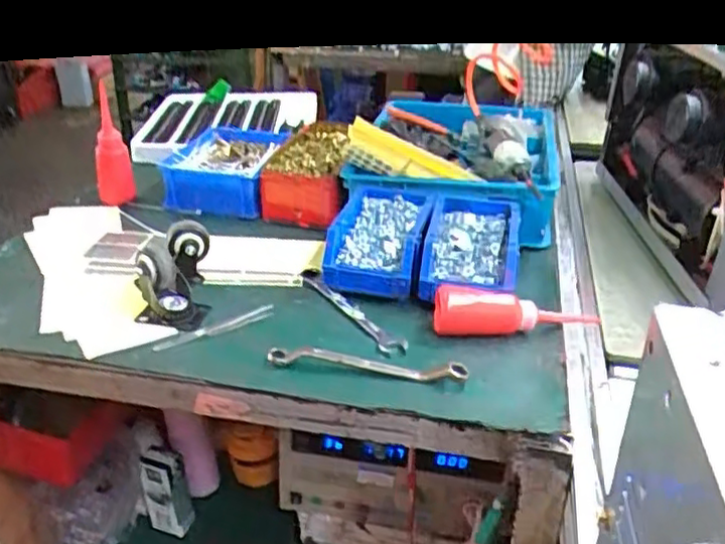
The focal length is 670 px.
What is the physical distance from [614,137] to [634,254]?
0.300 m

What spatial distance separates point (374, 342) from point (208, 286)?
0.222 metres

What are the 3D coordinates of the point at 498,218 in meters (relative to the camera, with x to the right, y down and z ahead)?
(0.158, -0.062, 0.780)

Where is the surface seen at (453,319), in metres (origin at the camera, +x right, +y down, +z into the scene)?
(0.092, 0.048, 0.679)

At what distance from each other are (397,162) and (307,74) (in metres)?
1.174

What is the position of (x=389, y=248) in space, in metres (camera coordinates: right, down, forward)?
(0.030, -0.027, 0.758)

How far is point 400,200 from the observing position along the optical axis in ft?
2.590

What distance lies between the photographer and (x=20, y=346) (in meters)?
0.662

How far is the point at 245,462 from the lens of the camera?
0.993m

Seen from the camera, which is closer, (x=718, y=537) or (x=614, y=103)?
(x=718, y=537)

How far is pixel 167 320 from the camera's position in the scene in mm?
691

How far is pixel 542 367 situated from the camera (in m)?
0.623

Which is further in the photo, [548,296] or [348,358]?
[548,296]

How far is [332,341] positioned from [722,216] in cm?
42.4

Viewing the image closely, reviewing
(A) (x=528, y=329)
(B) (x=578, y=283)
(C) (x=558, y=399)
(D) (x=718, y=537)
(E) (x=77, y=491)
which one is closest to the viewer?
(D) (x=718, y=537)

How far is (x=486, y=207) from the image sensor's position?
0.782m

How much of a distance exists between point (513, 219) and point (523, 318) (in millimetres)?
138

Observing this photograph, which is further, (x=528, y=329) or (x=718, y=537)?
(x=528, y=329)

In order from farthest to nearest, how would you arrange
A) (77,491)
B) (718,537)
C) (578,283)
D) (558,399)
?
(77,491), (578,283), (558,399), (718,537)

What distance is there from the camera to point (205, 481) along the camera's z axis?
3.412 ft

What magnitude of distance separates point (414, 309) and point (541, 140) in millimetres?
430

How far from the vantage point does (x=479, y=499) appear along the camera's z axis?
86.2cm

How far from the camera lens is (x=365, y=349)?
65.7 cm
